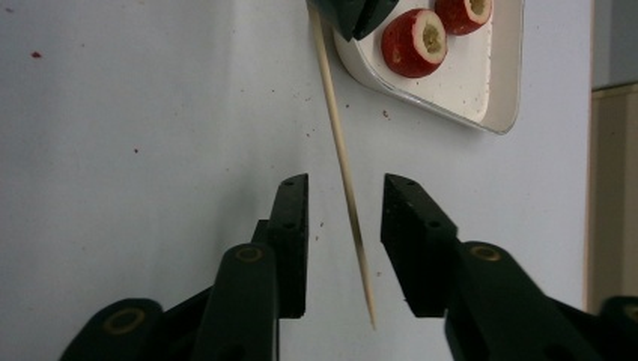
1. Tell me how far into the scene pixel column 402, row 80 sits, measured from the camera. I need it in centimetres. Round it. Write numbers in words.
Seventeen centimetres.
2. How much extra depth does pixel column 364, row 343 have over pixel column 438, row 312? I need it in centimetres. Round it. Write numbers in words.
Eight centimetres.
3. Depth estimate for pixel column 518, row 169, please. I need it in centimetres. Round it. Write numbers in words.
Twenty-five centimetres.
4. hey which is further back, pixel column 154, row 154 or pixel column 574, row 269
Pixel column 574, row 269.
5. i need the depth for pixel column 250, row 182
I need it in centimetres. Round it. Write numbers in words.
Twelve centimetres.
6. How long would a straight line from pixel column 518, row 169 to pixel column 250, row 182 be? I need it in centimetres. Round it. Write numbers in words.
Twenty-two centimetres.
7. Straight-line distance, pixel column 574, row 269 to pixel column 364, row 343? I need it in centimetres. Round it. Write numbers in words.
Thirty centimetres.
